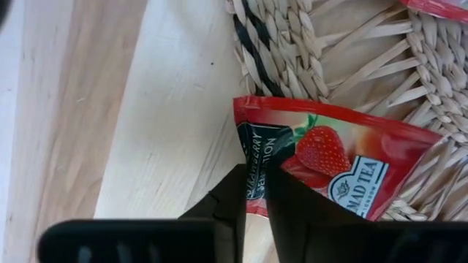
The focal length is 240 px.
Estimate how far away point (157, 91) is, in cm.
9.9
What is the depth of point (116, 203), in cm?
11.9
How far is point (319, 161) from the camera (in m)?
0.094
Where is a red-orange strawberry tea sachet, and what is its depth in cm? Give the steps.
Position in the image: (352, 152)
Edges: (245, 155), (416, 162)
Span in the image = sqrt((416 - 245)^2 + (162 - 155)^2) = 171 px
Physical span ≈ 6.7 cm
Distance from the camera = focal length * physical span / span in the image = 240 * 6.7 / 171 = 9.4 cm
